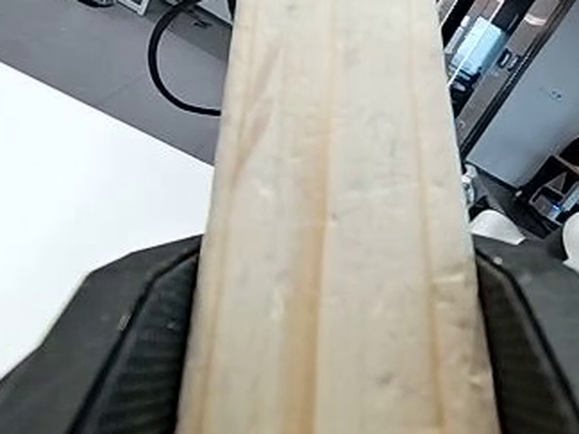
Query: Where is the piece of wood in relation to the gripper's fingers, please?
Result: Between the two black fingers.
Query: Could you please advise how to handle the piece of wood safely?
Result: Grip it firmly and watch for splinters.
Query: Estimate how far from the lens pixel (x=419, y=349) is.
Result: Approximately 70 mm.
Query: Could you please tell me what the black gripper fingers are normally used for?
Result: They are normally used for grasping and holding objects.
Query: Estimate how far from the lens the point near (x=327, y=283) is.
Result: It's roughly 74 mm from the lens.
